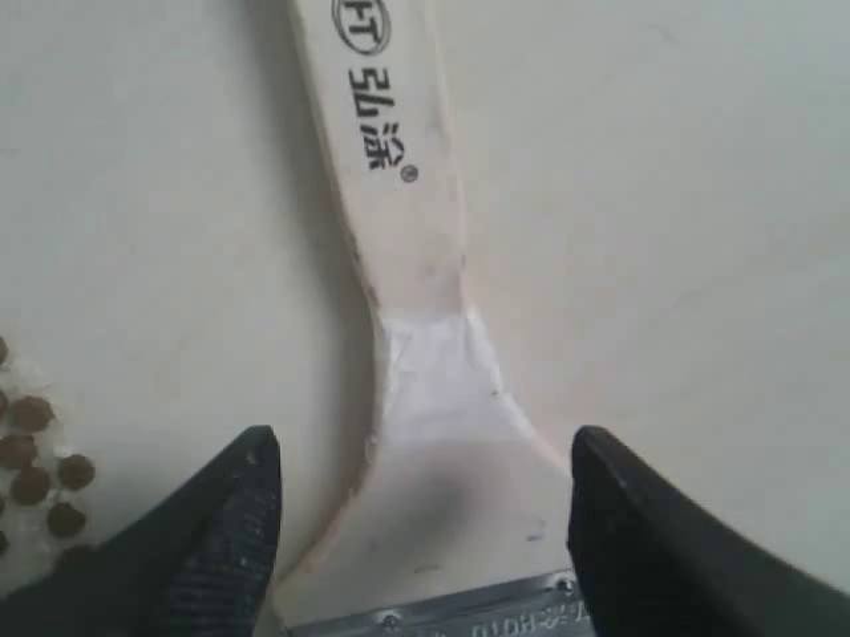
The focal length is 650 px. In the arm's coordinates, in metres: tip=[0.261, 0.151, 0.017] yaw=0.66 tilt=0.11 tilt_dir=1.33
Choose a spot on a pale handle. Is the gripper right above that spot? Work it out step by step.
Pale handle: at (369, 59)
Spot straight below the gripper: (420, 423)
Gap right in the image ≈ -0.011 m
Gap up in the image ≈ 0.073 m
Image right, in the arm's axes = (cos(yaw), sin(yaw)) = (cos(0.66), sin(0.66)) = (0.790, 0.613)
Image up, in the arm's axes = (-sin(yaw), cos(yaw)) = (-0.613, 0.790)
Move = gap right · image right + gap up · image up = -0.011 · (0.790, 0.613) + 0.073 · (-0.613, 0.790) = (-0.053, 0.051) m
New position = tip + move = (0.261, 0.151) + (-0.053, 0.051) = (0.208, 0.202) m
Length of the move = √((-0.053)² + 0.051²) = 0.074 m
Lined up (within 0.02 m)? 0.074 ≥ 0.02, so no
